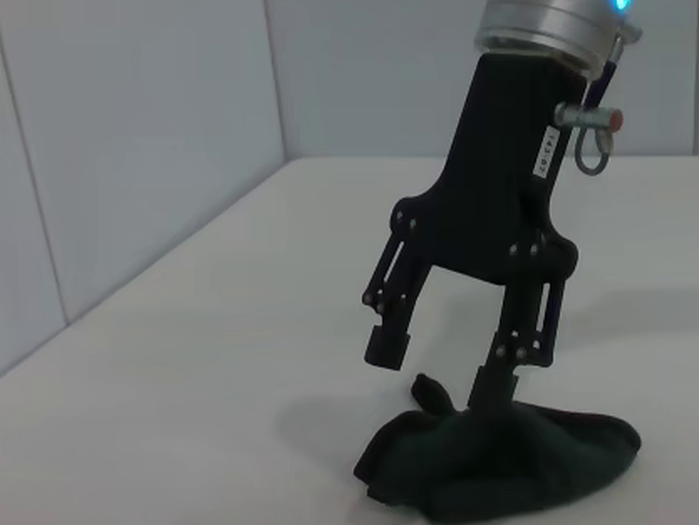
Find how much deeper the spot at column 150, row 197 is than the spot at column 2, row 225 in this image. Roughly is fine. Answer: about 16 centimeters
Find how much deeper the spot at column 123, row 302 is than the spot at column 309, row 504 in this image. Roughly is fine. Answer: about 24 centimeters
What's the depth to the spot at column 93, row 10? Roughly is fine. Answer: about 72 centimeters
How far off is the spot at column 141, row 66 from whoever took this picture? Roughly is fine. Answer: about 78 centimeters
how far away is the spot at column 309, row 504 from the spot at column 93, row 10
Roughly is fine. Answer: about 40 centimeters
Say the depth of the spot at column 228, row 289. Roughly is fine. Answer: about 74 centimeters
